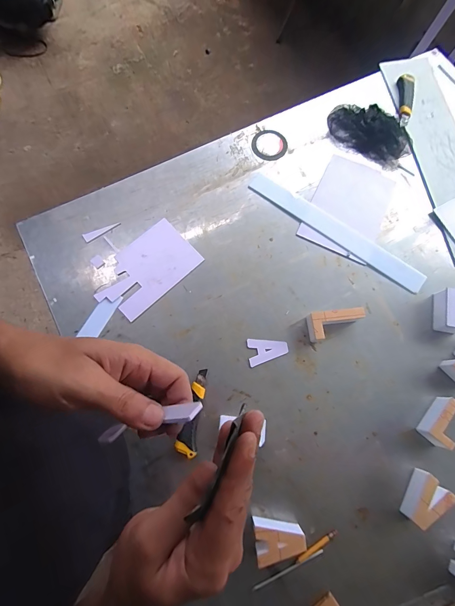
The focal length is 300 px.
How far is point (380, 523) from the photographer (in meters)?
0.56

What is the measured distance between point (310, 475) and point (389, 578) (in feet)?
0.68

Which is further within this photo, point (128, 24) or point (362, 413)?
point (128, 24)

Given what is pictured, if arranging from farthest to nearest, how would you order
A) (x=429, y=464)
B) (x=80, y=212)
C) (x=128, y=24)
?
1. (x=128, y=24)
2. (x=80, y=212)
3. (x=429, y=464)

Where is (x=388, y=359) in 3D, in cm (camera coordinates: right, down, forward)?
(34.0, 12.0, 64.0)

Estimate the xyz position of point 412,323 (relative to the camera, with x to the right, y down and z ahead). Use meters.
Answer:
(0.402, 0.044, 0.659)

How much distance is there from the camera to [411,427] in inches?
24.19

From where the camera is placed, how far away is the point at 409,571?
536 millimetres

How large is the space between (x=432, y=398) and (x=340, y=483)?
0.26 metres

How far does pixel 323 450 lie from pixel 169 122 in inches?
72.63

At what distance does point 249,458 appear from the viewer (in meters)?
0.18

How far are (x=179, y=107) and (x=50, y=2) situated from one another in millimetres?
1138

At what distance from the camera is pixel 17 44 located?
6.503 ft

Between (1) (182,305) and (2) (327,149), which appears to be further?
(2) (327,149)

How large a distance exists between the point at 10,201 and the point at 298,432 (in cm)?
185.9

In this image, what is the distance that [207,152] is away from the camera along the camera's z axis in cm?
75.1

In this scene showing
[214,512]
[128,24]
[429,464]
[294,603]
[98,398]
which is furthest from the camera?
[128,24]

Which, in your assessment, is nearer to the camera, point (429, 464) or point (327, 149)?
point (429, 464)

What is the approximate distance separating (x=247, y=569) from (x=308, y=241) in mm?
657

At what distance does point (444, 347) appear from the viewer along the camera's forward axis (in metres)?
0.65

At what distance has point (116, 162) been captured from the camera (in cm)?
163.1

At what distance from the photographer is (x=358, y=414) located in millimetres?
609

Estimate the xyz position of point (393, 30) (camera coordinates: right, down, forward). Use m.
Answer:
(0.824, -1.357, 1.504)
